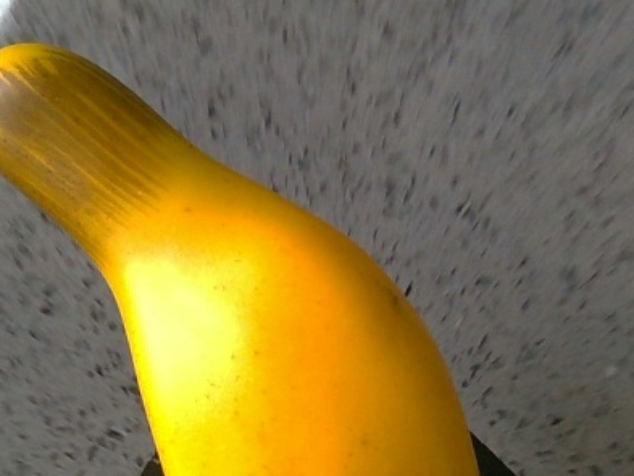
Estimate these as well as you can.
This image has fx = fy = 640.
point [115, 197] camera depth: 7 centimetres
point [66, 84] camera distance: 7 centimetres
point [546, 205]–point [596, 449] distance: 6 centimetres
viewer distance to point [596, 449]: 15 centimetres
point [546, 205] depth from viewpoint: 15 centimetres
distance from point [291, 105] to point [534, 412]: 9 centimetres
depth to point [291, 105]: 16 centimetres
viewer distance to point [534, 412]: 15 centimetres
